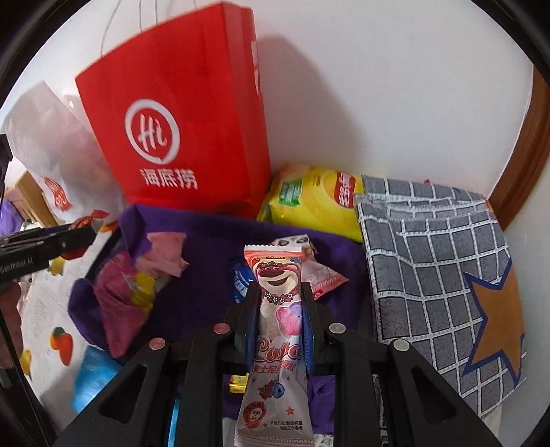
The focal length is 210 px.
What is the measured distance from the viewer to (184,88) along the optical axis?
5.54 inches

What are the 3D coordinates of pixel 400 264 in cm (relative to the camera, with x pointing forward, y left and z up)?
(19.0, -12.4, -3.2)

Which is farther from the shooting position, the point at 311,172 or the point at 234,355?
the point at 311,172

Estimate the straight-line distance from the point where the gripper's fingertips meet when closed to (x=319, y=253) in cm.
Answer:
11.6

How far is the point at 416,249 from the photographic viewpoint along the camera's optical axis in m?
0.223

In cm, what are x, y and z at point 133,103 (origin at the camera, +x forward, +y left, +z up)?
(15.3, 15.5, 13.9)

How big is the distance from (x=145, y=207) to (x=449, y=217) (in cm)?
44.8

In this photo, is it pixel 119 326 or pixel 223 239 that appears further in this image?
pixel 223 239

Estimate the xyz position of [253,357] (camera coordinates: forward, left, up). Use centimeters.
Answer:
(7.7, 1.1, -5.1)

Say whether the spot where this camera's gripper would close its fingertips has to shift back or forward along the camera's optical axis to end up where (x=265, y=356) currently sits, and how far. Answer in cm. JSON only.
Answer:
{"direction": "back", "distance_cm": 4.8}

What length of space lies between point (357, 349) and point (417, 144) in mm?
319

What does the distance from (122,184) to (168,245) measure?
0.484 ft

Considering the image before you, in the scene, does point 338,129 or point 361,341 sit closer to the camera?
point 361,341

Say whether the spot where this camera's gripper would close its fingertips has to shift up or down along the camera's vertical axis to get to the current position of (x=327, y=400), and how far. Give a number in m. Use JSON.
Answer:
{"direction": "down", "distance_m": 0.097}

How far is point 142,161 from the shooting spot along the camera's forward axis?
0.218 m

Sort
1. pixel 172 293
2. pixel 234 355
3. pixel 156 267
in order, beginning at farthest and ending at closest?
1. pixel 172 293
2. pixel 156 267
3. pixel 234 355

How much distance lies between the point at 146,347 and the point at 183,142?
0.647ft

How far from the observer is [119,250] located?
249mm

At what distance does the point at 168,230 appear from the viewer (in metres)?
0.284

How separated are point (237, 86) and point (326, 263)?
0.199 m

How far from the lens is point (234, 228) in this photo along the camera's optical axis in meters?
0.259

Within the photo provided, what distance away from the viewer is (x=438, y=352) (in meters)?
0.145

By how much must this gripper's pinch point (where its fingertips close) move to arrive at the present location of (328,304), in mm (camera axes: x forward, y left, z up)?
(64, -46, -32)

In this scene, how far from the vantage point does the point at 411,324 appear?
0.158 m

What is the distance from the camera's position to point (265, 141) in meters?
0.278

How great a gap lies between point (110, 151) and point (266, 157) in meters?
0.233

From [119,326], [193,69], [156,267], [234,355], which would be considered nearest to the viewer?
[234,355]
